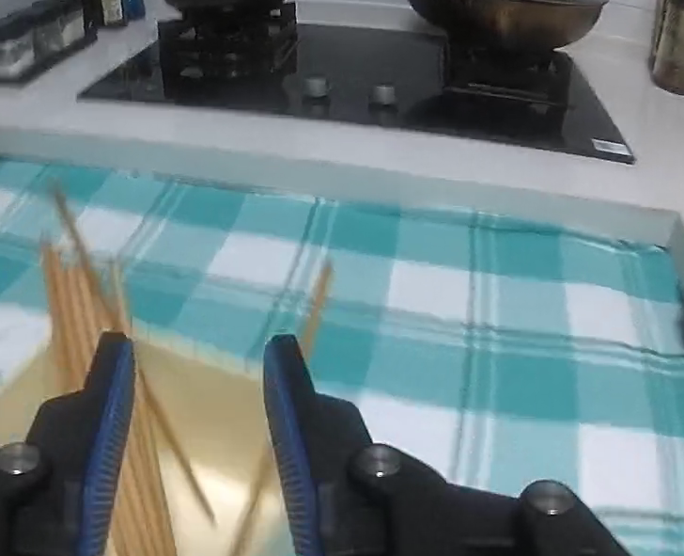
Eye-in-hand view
Operator: If I'm looking through this camera, how far away is the spot at pixel x=54, y=464? A rough figure will do.
Robot: 7 cm
Operator: Can you estimate how far the spot at pixel x=493, y=75 is from the spot at pixel x=120, y=13? A rough figure will do.
Robot: 72 cm
Operator: Compute the norm of the vector from the spot at pixel x=533, y=279 to the spot at pixel x=351, y=251. A rough figure will do.
Robot: 19 cm
Operator: Which has the larger depth value, the spot at pixel x=476, y=30 or the spot at pixel x=351, y=251?
Robot: The spot at pixel x=476, y=30
Operator: Estimate the distance from the camera to the spot at pixel x=440, y=255. A rough figure will do.
Robot: 58 cm
